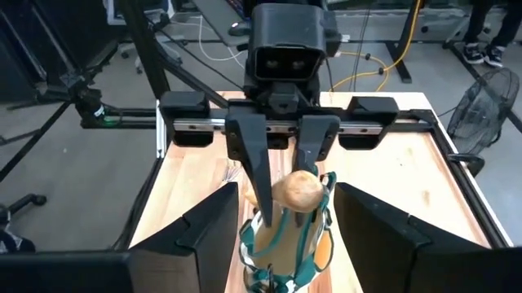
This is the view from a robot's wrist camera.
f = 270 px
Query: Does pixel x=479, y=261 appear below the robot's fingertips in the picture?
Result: Yes
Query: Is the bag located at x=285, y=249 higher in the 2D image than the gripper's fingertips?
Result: No
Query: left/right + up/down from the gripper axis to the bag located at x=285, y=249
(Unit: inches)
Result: 0.6 in right and 8.0 in down
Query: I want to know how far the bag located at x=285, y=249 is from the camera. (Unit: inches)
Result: About 14.3 in
